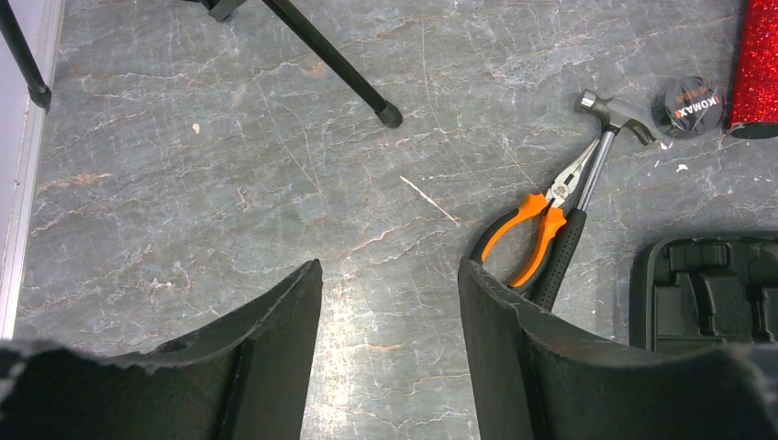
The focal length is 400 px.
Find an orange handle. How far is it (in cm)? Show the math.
Position in the image: (552, 222)
Edges: (519, 286), (560, 208)
Apparent size = √((560 − 519)² + (286 − 208)²) = 88 px
Actual size ≈ 7.5 cm
Depth = focal length × actual size / apparent size = 400 × 7.5 / 88 = 34.1 cm
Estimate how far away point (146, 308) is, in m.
0.356
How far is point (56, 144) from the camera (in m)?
0.378
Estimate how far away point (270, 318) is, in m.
0.090
